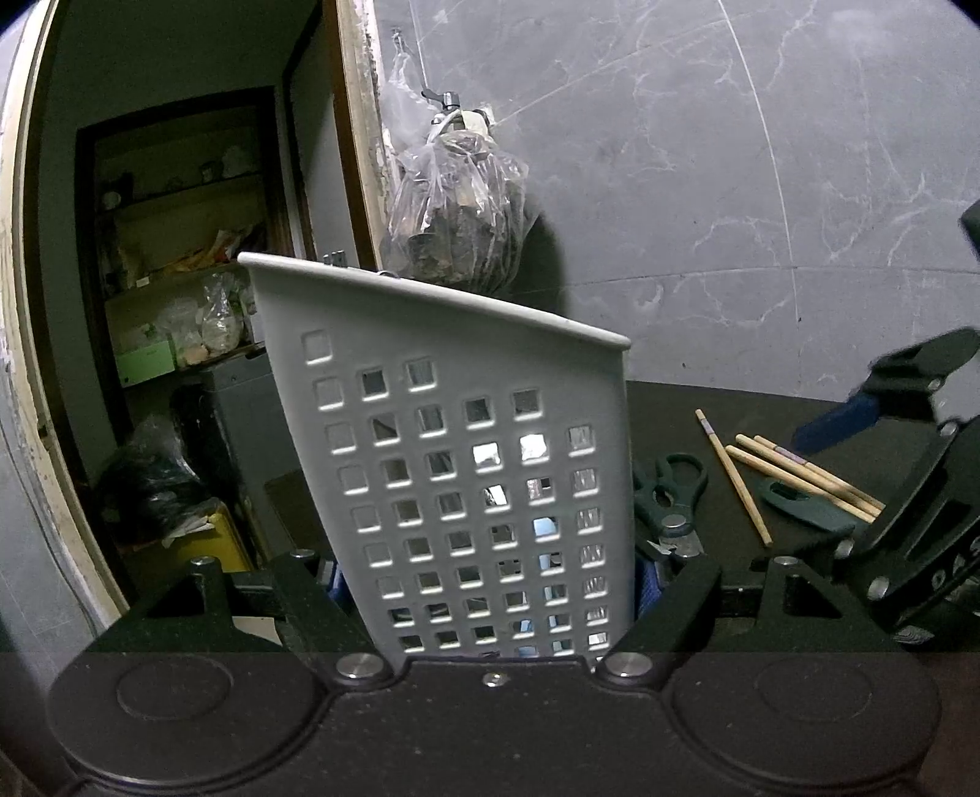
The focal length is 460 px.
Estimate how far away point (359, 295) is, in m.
0.082
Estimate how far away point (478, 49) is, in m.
0.612
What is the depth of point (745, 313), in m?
0.462
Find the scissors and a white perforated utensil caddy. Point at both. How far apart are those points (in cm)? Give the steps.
Scissors: pixel (665, 502), depth ≈ 29.3 cm
White perforated utensil caddy: pixel (460, 433), depth ≈ 9.1 cm
Difference across the image ≈ 13.0 cm
Depth difference = 29.3 - 9.1 = 20.2 cm
Distance = sqrt(difference across the image^2 + depth difference^2) = sqrt(13.0^2 + 20.2^2) = 24.0 cm
